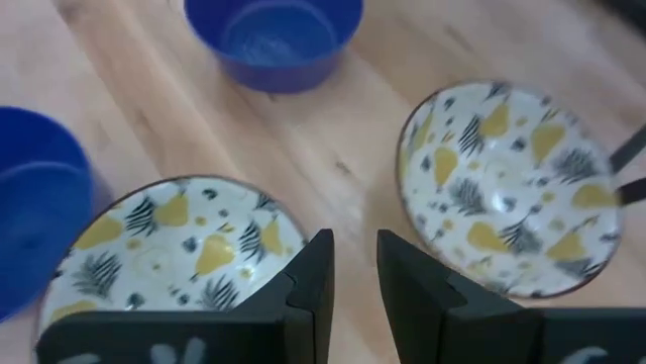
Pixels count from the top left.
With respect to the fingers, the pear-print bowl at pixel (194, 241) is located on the left.
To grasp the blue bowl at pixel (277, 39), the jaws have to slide left.
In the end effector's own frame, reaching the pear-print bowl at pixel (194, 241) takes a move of 8.3 centimetres to the left, 3.8 centimetres down and 6.3 centimetres forward.
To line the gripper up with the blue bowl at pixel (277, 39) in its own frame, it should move 4.8 centimetres to the left and 7.1 centimetres up.
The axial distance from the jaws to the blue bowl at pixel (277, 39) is 18.2 centimetres.
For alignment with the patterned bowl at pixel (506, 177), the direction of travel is right.
